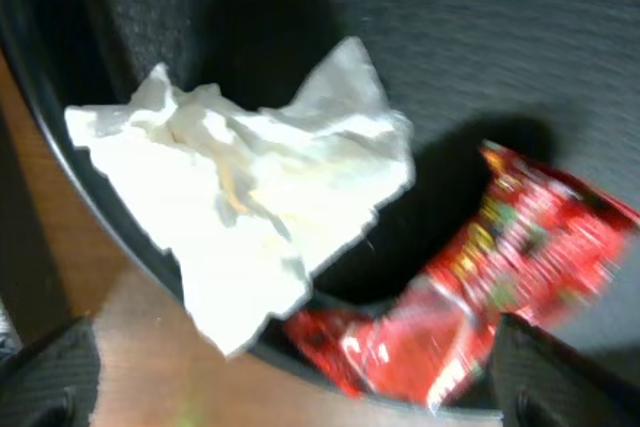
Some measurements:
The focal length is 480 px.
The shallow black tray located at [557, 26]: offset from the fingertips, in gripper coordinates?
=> 7.7 cm right, then 4.9 cm up, then 7.6 cm forward
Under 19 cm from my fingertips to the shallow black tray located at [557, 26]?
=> yes
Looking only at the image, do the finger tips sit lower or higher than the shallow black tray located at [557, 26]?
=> lower
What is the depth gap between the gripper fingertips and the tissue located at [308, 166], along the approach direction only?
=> 4.5 cm
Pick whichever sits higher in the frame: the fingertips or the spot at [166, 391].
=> the fingertips
